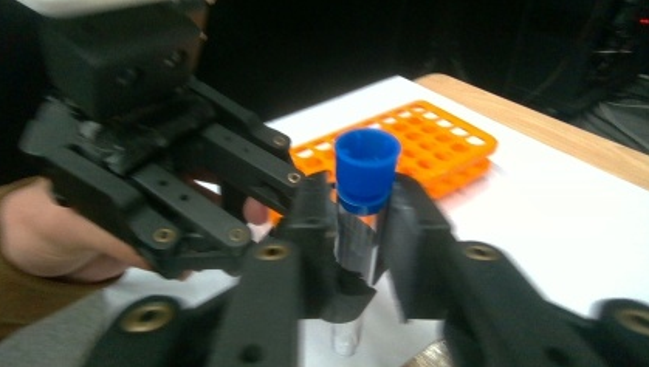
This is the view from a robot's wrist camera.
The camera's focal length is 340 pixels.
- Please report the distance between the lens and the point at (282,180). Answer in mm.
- 139mm.
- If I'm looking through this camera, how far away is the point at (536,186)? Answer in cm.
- 35.7cm.
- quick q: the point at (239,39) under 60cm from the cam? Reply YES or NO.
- NO.
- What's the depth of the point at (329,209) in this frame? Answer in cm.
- 8.1cm.
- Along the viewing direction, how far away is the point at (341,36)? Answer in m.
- 1.207m.
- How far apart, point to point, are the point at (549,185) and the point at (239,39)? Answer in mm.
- 886mm.
